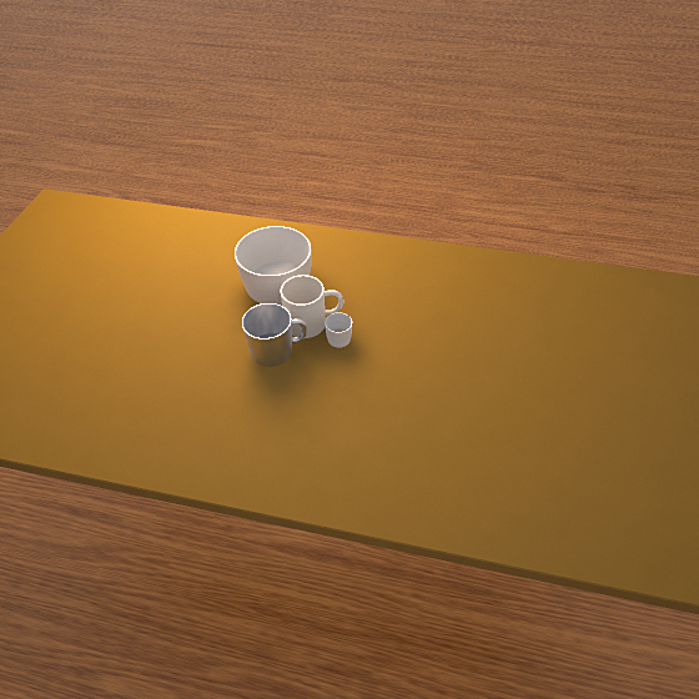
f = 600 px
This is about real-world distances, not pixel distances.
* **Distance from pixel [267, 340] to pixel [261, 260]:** 29.3cm
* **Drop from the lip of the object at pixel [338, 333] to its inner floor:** 4.1cm
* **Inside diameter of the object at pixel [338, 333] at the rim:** 4.8cm
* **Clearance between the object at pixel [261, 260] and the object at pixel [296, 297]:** 1.5cm
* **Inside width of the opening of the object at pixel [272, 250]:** 14.5cm
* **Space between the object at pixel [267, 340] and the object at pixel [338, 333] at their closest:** 3.4cm
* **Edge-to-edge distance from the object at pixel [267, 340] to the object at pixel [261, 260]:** 6.6cm
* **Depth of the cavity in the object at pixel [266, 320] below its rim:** 7.5cm
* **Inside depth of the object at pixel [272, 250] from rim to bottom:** 8.7cm
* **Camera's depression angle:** 49°
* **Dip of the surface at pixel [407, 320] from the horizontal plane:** 0°
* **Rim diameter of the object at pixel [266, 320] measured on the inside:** 8.5cm
